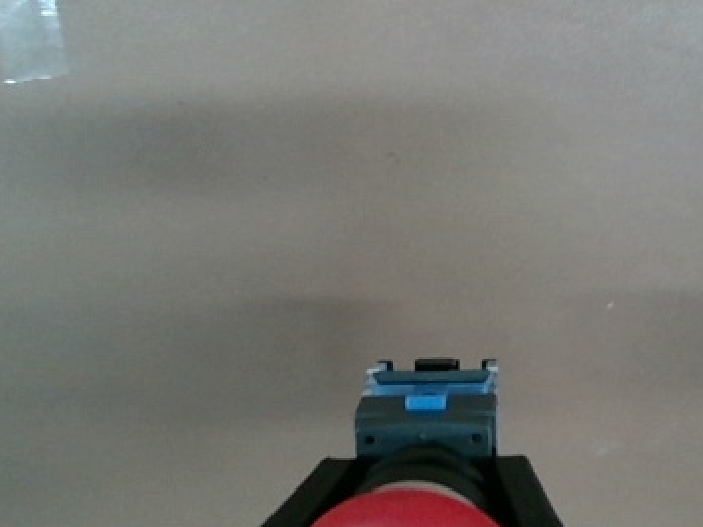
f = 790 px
the surface at (163, 313) z-depth = 29.5 centimetres
the surface at (96, 288) distance from viewpoint = 29.7 centimetres
the surface at (513, 59) vs the surface at (59, 400) farther = the surface at (59, 400)
the surface at (659, 51) camera distance = 24.2 centimetres
the surface at (181, 3) observed depth = 26.4 centimetres
the surface at (491, 341) depth = 27.8 centimetres
